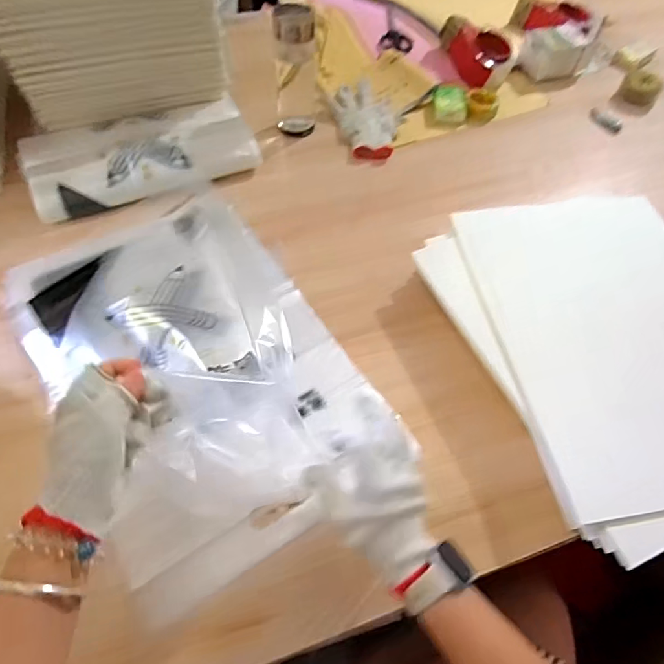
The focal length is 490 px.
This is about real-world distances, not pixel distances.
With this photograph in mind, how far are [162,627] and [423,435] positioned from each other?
33.2 cm

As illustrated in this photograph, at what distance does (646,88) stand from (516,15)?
1.157 feet

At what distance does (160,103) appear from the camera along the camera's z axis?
2.862 feet

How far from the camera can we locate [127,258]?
0.686 metres

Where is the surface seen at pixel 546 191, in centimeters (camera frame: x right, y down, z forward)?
(37.9, -24.9, 86.4)

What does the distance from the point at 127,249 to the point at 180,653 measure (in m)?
0.507

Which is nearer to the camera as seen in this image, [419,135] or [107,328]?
[107,328]

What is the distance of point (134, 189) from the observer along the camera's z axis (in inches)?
29.98

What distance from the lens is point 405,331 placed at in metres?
0.651

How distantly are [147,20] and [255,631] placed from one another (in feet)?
2.840

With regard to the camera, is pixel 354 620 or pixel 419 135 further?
pixel 419 135

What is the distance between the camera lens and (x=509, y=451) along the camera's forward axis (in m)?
0.549

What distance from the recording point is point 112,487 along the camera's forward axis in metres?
0.362

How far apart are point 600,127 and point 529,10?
374 millimetres

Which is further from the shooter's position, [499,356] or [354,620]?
[499,356]

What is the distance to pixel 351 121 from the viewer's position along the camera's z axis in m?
0.894

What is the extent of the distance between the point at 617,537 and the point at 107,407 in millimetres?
461

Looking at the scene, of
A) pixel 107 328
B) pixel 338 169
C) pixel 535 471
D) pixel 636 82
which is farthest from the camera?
pixel 636 82

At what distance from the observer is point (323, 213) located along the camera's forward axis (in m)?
0.819

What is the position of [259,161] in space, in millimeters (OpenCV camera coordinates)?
(-119, -280, 809)

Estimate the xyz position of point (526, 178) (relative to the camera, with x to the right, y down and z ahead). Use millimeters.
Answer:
(350, -275, 879)

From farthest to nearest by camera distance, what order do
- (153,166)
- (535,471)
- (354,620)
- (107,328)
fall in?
1. (153,166)
2. (107,328)
3. (535,471)
4. (354,620)

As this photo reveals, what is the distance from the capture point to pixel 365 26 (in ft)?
3.412
